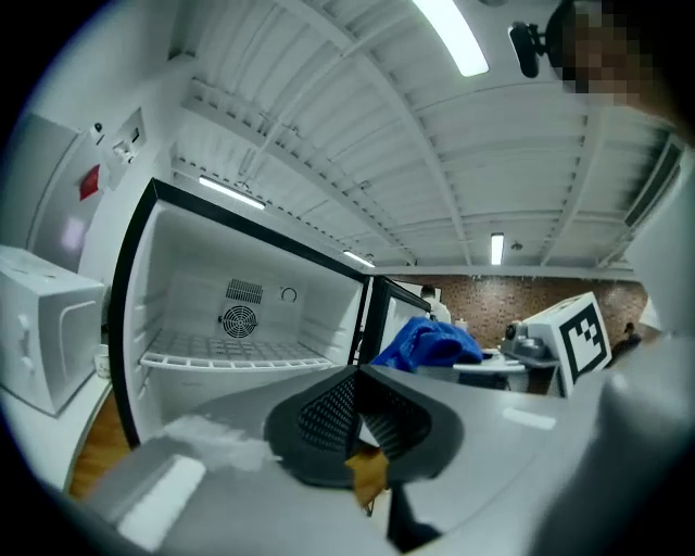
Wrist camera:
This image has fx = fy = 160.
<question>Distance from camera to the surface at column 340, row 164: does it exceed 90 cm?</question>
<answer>Yes</answer>
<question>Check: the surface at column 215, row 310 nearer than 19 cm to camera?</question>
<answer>No</answer>
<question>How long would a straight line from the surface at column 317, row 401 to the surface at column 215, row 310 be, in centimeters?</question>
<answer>Roughly 38.7 cm</answer>
